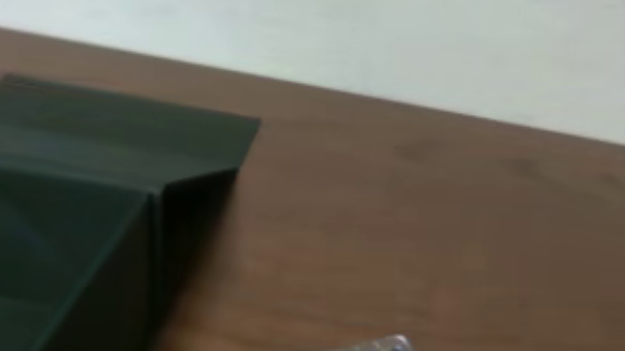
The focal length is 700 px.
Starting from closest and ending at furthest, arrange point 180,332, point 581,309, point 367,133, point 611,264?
point 180,332
point 581,309
point 611,264
point 367,133

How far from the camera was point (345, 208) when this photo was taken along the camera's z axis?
0.453 metres

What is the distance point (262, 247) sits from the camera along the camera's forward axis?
0.406m

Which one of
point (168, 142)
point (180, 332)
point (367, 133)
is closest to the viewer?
point (180, 332)

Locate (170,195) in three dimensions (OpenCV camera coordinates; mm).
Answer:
(-63, 9, 321)

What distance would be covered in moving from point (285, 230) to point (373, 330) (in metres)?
0.095

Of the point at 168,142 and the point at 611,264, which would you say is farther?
the point at 168,142

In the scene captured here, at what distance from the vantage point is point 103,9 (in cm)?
61.5

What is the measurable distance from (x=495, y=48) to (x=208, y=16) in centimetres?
24.2

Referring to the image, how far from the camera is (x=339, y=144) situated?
529 millimetres

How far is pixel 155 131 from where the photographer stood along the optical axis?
509mm

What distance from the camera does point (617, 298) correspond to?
1.319 feet

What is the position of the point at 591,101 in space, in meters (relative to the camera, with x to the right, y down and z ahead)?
(0.238, -0.063, 0.570)

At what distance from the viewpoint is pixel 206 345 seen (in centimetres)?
33.6

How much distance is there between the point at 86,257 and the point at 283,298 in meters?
0.103

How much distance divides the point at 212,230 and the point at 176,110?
0.154 m

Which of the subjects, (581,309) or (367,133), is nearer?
(581,309)

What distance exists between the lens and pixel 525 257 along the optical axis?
427 mm

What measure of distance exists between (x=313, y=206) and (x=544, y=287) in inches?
6.03

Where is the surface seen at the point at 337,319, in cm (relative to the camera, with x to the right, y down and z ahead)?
(1.3, 7.5, 36.0)

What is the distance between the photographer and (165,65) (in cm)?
61.4

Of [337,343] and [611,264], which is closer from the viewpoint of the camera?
[337,343]

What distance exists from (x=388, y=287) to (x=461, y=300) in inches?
1.65
